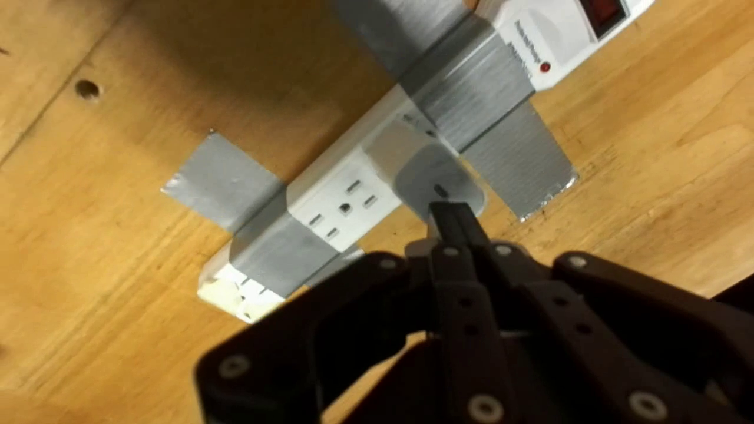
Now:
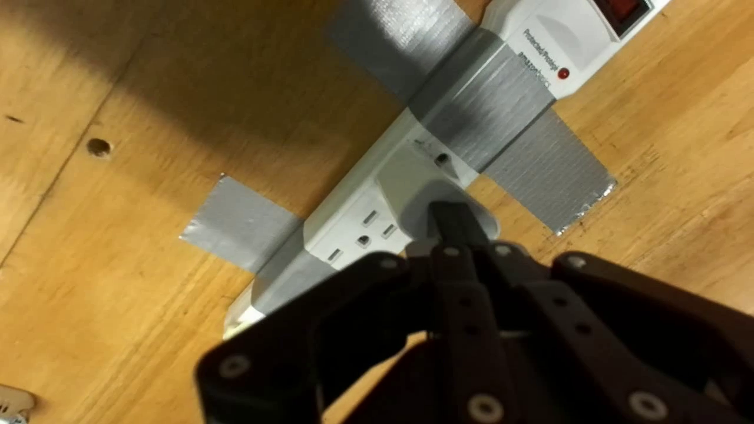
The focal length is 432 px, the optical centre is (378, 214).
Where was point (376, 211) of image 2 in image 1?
[359, 180]
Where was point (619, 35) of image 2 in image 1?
[598, 37]
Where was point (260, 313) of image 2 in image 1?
[238, 272]
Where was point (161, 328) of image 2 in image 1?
[132, 280]
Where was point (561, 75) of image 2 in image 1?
[542, 69]
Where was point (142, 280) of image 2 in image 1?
[117, 229]
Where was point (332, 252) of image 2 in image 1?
[314, 217]
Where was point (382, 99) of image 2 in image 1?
[375, 73]
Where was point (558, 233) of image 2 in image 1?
[522, 219]
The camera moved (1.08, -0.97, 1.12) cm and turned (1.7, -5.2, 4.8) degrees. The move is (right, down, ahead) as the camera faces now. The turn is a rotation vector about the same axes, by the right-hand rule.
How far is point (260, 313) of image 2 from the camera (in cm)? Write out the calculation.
In image 1: (238, 272)
Lens distortion: small
Corrected for the turn = (238, 272) rotated by (-1.7, 5.2, -4.8) degrees = (285, 293)
Shift in x = 285 - 260 = 25 px
Pixels from centre = 285 - 378 = -93 px
Depth = (focal length * move right - pixels from centre * move ahead) / shift = (432 * 1.08 - (-93) * 1.12) / 25 = (466.56 - (-104.16)) / 25 = 570.72 / 25 = 22.8 cm
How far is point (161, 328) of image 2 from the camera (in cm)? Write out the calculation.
In image 1: (132, 280)
Lens distortion: small
Corrected for the turn = (132, 280) rotated by (-1.7, 5.2, -4.8) degrees = (187, 308)
Shift in x = 187 - 161 = 26 px
Pixels from centre = 187 - 378 = -191 px
Depth = (focal length * move right - pixels from centre * move ahead) / shift = (432 * 1.08 - (-191) * 1.12) / 26 = (466.56 - (-213.92)) / 26 = 680.48 / 26 = 26.2 cm
